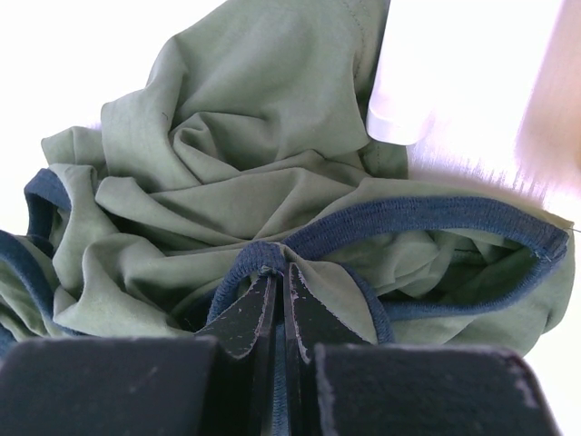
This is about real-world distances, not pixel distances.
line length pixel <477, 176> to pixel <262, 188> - 11.0 cm
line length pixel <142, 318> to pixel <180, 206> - 5.4 cm
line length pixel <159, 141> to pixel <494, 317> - 19.1 cm
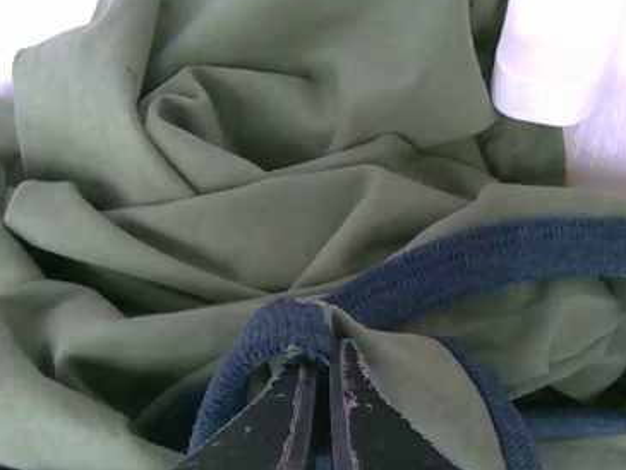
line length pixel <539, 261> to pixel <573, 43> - 5.9 cm
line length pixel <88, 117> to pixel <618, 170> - 15.3 cm
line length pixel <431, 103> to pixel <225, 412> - 9.6 cm
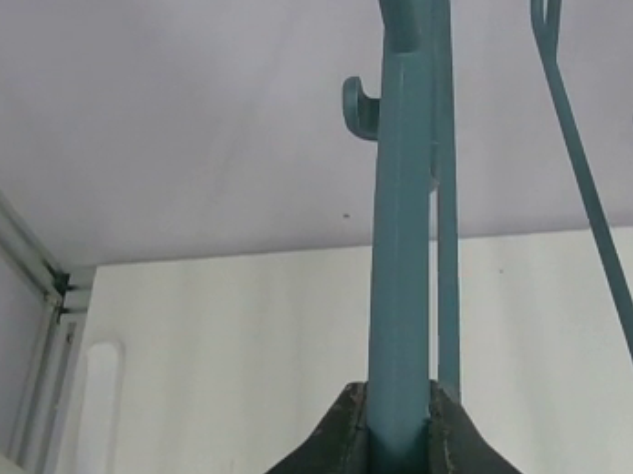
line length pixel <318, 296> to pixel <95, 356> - 22.7 cm
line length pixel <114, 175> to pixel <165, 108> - 10.6 cm
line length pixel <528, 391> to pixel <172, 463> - 33.6 cm
